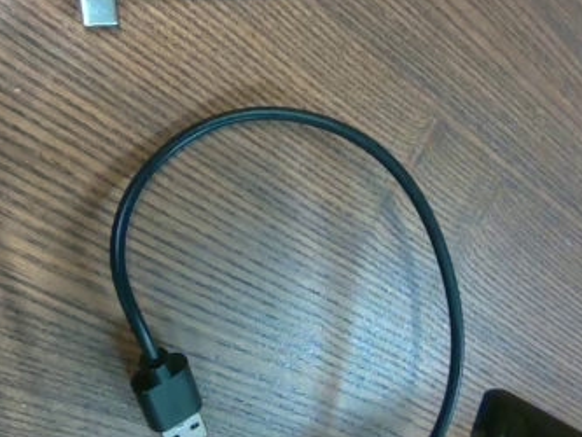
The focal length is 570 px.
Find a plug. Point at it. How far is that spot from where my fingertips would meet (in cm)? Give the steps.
Where the fingertips would meet: at (205, 412), depth ≈ 9.5 cm
Plug: at (165, 387), depth ≈ 14.2 cm
Forward = object depth − fingertip depth = 14.2 − 9.5 = 4.7 cm
Right of the fingertips ≈ -1.0 cm
Down from the fingertips ≈ 1.0 cm
Distance = √(forward² + right² + down²) = √(4.7² + (-1.0)² + 1.0²) = 4.9 cm
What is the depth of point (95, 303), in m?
0.140
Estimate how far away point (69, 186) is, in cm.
13.2
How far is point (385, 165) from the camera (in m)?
0.163
